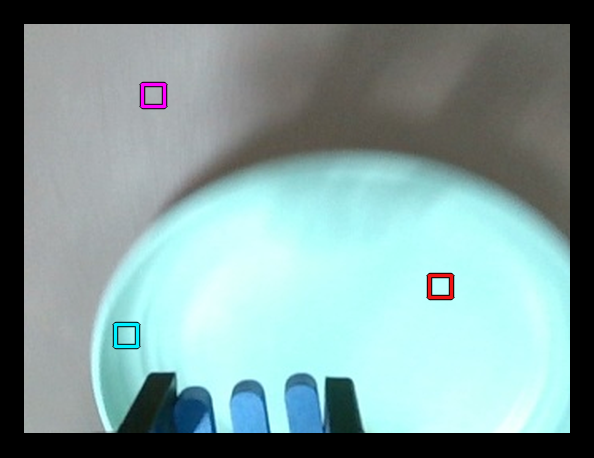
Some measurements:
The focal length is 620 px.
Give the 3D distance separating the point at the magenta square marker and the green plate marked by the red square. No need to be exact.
About 13 cm, straight-line.

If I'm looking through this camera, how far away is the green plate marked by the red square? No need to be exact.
It's about 24 cm away.

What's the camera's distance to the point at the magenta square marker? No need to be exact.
It's about 22 cm away.

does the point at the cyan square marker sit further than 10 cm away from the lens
Yes

